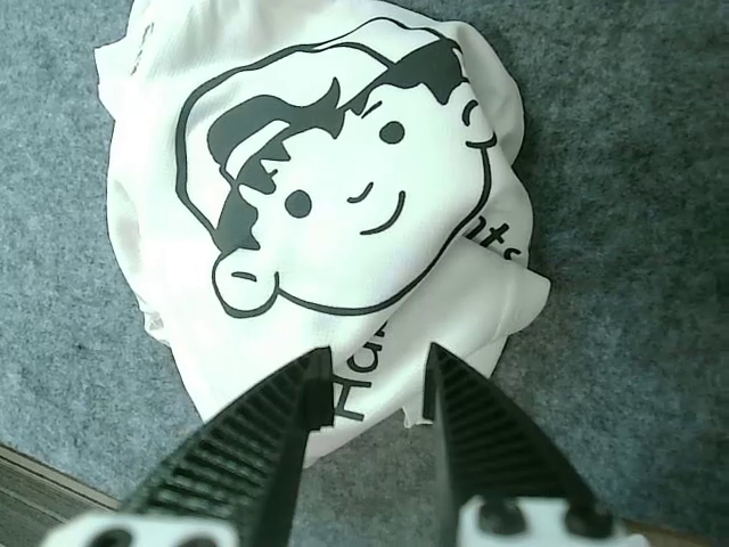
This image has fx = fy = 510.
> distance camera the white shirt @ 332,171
about 7.4 inches
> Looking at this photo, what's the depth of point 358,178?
about 7.2 inches
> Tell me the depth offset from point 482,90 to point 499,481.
about -4.7 inches
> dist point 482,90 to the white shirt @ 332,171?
about 2.8 inches
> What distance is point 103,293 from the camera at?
about 11.5 inches
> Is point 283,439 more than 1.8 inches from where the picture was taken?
yes
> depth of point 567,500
about 3.1 inches
